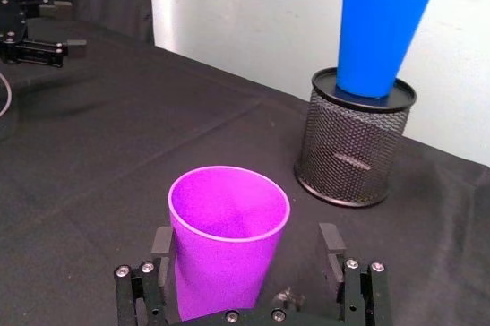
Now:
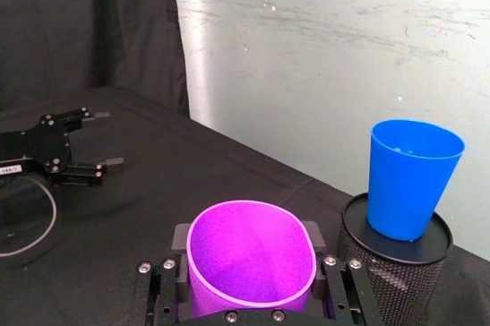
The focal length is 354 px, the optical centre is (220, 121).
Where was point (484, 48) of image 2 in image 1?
out of view
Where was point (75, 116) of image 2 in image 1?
[32, 1]
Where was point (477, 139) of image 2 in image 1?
[435, 69]
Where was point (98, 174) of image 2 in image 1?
[59, 50]
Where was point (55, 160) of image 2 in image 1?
[10, 33]
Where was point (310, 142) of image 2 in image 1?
[276, 84]
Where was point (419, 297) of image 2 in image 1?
[384, 151]
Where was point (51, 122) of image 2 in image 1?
[5, 1]
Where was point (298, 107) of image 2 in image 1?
[266, 48]
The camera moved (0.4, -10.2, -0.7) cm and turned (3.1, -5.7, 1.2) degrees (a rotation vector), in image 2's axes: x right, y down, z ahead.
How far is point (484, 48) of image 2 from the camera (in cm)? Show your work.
Same point in image 1: out of view, so can't triangulate
Depth by eye: about 56.4 cm
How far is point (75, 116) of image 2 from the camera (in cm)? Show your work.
Same point in image 1: (32, 1)
Lens distortion: small
With the camera's turn undone = (32, 1) rotated by (-3.1, 5.7, -1.2) degrees = (75, 30)
Disparity in y = 30 - 116 = -86 px
Pixels from centre = 30 - 121 = -91 px
Depth = (focal length * move down - pixels from centre * move ahead) / disparity = (354 * (-10.2) - (-91) * (-0.7)) / (-86) = (-3610.8 - 63.7) / (-86) = -3674.5 / (-86) = 42.7 cm
